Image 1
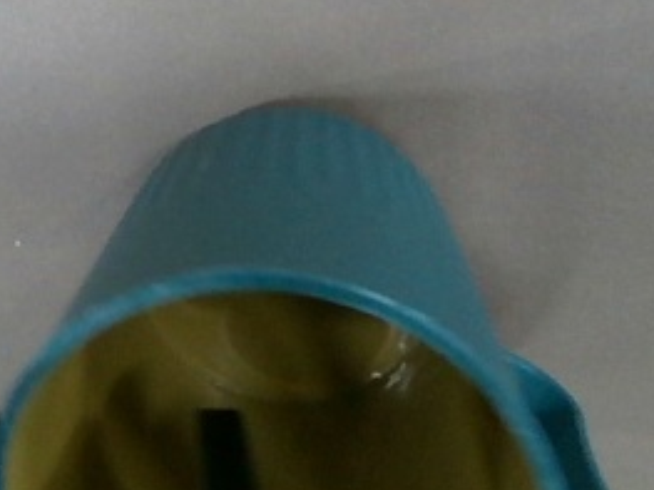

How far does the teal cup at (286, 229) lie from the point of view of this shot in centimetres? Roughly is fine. 15 cm.
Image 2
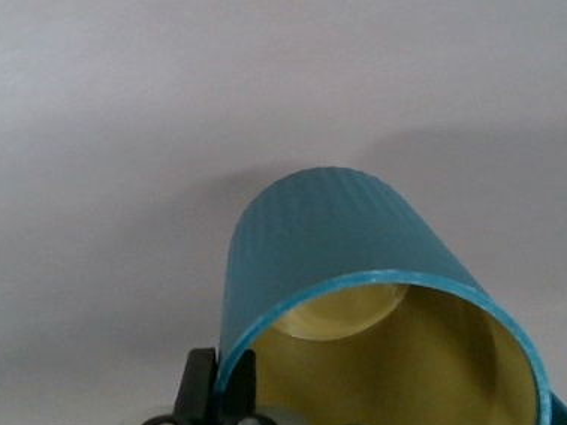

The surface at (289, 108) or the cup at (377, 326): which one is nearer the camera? The cup at (377, 326).
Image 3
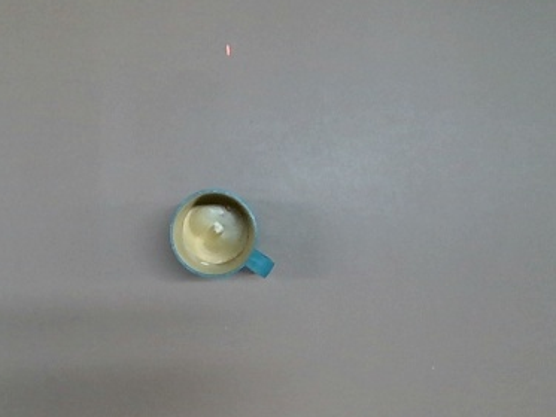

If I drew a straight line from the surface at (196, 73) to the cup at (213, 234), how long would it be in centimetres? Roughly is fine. 17 cm.
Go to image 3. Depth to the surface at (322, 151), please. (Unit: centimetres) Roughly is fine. 64 cm.
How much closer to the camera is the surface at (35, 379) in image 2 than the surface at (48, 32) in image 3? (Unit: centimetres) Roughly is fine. 27 cm.
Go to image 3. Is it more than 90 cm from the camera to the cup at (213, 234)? No.
